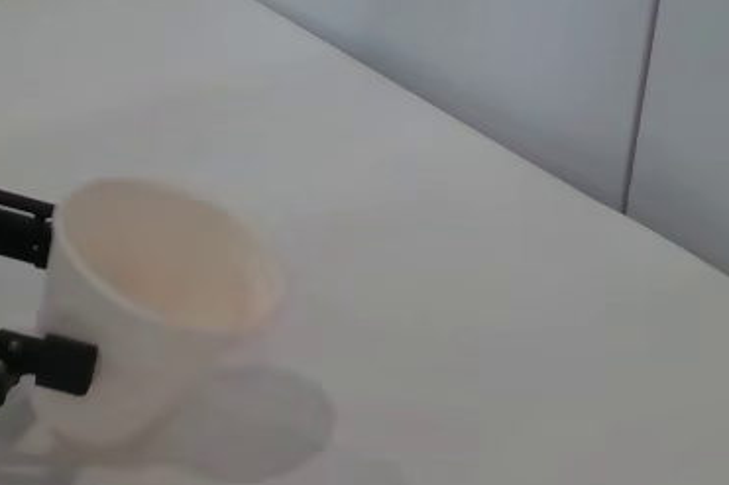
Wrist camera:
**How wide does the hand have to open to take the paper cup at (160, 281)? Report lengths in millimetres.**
Close to 74 millimetres.

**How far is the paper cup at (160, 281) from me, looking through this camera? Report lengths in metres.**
Approximately 0.442 metres.

